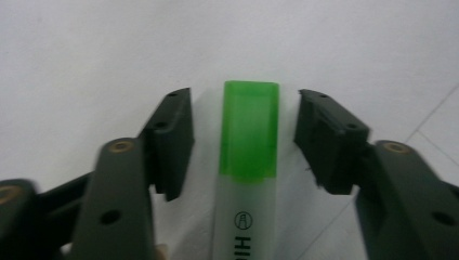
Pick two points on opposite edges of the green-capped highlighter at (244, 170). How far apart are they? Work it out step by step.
Actual size: about 2.3 cm
Edge pixels: (219, 169), (276, 173)
Apparent size = sqrt((276 - 219)^2 + (173 - 169)^2) = 57 px
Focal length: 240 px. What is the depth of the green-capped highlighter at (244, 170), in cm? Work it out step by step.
Distance from the camera = focal length * actual size / apparent size = 240 * 2.3 / 57 = 9.7 cm
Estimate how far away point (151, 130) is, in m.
0.07
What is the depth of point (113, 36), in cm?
11.2
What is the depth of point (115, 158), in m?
0.07
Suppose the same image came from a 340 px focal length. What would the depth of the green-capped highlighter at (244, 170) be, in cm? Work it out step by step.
Distance from the camera = focal length * actual size / apparent size = 340 * 2.3 / 57 = 13.7 cm
